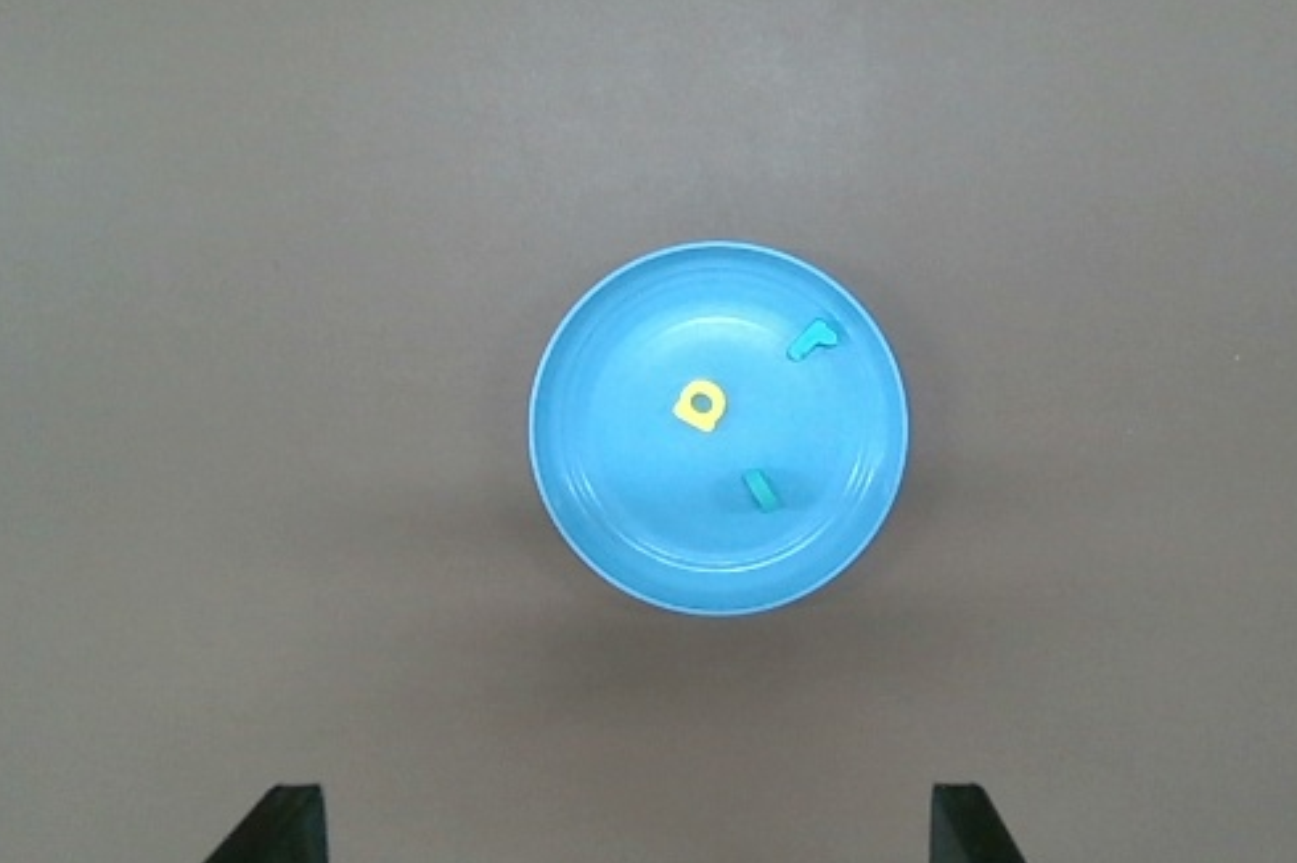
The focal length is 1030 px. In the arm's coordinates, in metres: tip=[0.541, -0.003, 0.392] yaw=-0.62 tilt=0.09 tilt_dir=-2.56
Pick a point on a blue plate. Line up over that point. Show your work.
Blue plate: at (721, 395)
Going straight down, the gripper lands at: (701, 408)
Error right in the picture ≈ 0.010 m
Error up in the picture ≈ 0.006 m
Picture right, in the arm's axes = (cos(yaw), sin(yaw)) = (cos(-0.62), sin(-0.62)) = (0.814, -0.581)
Picture up, in the arm's axes = (-sin(yaw), cos(yaw)) = (0.581, 0.814)
Move = error right × picture right + error up × picture up = 0.010 × (0.814, -0.581) + 0.006 × (0.581, 0.814) = (0.012, -0.001) m
New position = tip + move = (0.541, -0.003) + (0.012, -0.001) = (0.553, -0.004) m
Length of the move = √(0.012² + (-0.001)²) = 0.012 m
Lined up before the move (within 0.02 m)? 0.012 < 0.02, so yes
